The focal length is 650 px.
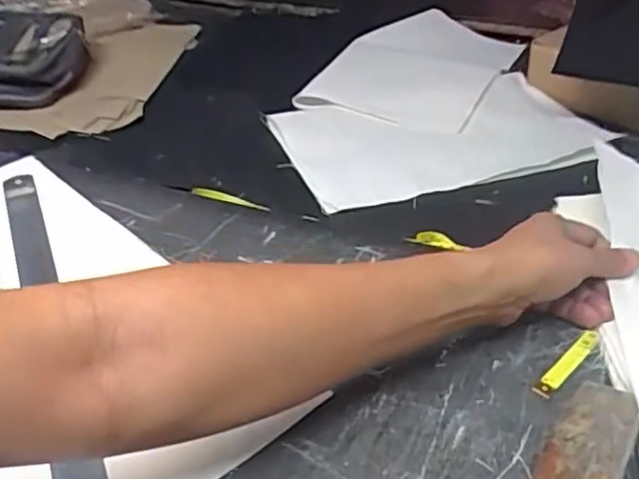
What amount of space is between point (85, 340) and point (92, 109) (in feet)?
2.38

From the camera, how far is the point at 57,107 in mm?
952

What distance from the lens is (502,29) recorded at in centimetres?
109.4

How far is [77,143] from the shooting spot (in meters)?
0.85

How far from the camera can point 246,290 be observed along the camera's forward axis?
33.7cm

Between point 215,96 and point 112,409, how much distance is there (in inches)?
29.71

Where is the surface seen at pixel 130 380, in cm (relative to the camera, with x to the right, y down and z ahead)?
(-8.7, 6.6, 30.1)

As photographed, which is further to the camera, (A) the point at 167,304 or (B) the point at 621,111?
(B) the point at 621,111

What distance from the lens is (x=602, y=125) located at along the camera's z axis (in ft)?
2.56

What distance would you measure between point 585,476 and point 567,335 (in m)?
0.15

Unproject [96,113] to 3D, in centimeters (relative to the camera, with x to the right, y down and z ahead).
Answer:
(-30.8, -17.1, 93.8)

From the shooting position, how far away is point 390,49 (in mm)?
1052

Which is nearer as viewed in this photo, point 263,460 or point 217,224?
point 263,460

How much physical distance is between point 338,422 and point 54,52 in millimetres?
838

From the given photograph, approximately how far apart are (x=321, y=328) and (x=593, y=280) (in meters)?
0.24

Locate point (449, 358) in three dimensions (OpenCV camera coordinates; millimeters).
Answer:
(94, 86, 461)

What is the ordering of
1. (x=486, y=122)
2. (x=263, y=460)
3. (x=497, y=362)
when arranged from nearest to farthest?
(x=263, y=460)
(x=497, y=362)
(x=486, y=122)

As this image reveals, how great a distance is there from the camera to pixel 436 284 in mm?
393

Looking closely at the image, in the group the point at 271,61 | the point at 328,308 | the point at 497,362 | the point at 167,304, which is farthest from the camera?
the point at 271,61

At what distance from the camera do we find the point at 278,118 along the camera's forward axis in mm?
854

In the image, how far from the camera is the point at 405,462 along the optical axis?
1.265ft

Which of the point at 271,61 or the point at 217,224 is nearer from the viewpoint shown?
the point at 217,224

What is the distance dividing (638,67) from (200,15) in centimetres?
84.7
